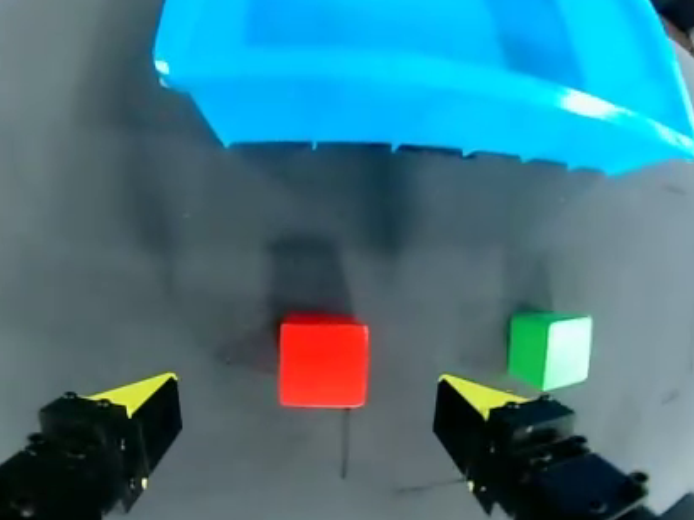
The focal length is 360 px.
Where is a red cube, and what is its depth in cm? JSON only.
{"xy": [323, 358], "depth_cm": 11.3}
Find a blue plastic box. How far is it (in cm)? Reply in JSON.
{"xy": [411, 22], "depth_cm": 14.8}
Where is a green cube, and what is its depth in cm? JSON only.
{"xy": [551, 350], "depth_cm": 11.5}
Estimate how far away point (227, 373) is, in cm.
13.9
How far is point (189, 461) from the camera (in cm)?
13.5
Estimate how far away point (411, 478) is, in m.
0.14
